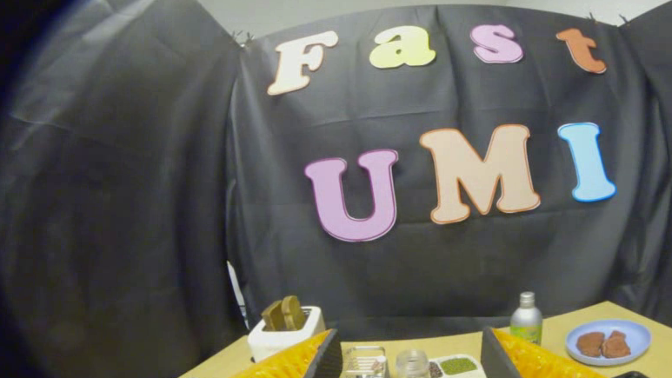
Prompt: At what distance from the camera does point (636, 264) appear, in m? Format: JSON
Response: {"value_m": 0.485}

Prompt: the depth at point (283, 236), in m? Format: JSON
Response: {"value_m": 0.912}

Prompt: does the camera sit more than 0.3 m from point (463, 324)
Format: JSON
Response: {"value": true}

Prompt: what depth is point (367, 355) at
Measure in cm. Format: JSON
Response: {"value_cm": 44.8}

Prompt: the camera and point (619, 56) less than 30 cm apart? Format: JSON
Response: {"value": false}

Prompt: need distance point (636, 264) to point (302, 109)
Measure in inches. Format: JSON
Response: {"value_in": 51.4}

